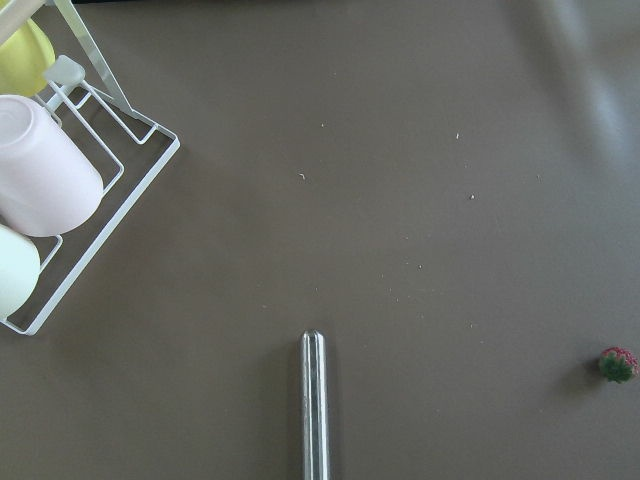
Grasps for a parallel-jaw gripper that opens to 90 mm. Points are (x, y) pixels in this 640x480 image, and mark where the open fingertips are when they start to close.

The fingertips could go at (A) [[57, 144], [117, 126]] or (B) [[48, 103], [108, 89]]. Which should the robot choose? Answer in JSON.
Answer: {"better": "B", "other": "misses"}

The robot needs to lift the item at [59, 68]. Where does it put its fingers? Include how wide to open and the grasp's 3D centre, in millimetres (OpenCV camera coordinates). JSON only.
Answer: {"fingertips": [[52, 109], [97, 75]], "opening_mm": 40, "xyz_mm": [-178, -109, 336]}

